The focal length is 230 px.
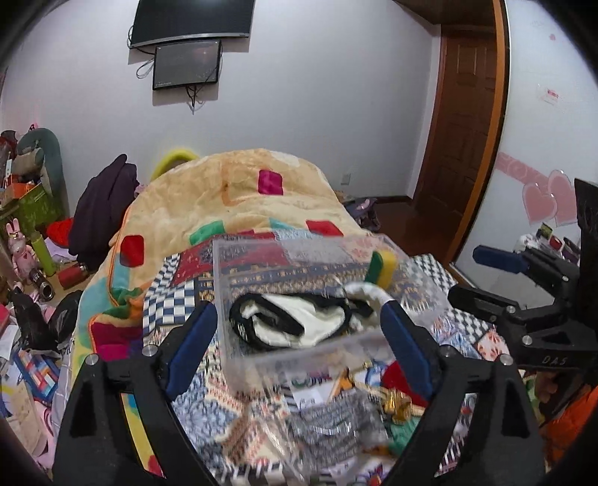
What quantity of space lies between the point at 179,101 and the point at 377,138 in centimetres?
155.9

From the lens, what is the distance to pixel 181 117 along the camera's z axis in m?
1.123

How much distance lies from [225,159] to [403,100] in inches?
70.15

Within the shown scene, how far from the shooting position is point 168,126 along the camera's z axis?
1.118m

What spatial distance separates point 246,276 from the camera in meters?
0.325

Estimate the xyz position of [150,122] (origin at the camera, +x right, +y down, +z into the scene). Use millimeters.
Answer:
(-913, -727, 1048)

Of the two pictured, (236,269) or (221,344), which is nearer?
(221,344)

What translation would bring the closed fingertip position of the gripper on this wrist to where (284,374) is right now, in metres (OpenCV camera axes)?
(-0.013, 0.086, 0.053)

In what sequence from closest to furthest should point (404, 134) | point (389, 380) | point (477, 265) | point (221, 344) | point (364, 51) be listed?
point (221, 344), point (389, 380), point (477, 265), point (364, 51), point (404, 134)

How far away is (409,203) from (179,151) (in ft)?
7.217

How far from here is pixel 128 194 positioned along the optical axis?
612 mm

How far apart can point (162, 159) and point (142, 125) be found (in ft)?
0.906

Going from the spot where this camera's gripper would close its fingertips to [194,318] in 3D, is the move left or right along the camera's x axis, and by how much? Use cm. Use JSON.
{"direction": "left", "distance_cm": 4.6}

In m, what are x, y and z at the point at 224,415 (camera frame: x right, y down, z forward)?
(-0.070, 0.161, 0.161)

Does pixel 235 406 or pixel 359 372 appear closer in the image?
pixel 235 406

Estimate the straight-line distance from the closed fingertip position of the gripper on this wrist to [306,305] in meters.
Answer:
0.125

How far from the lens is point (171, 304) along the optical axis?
261 millimetres

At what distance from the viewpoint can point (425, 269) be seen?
41.3 centimetres

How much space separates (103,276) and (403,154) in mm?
2351

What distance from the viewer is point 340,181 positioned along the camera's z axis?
1863mm

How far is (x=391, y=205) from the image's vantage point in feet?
7.270

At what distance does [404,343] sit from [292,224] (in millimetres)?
544

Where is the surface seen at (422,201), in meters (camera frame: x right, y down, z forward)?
(1.248, -0.409, 2.090)

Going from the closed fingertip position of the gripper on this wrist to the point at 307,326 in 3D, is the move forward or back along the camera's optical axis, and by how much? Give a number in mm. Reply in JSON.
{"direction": "forward", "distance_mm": 94}

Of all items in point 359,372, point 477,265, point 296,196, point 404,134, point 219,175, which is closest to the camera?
point 359,372

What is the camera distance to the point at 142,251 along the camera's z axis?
48.9 cm

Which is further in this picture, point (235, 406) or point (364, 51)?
point (364, 51)
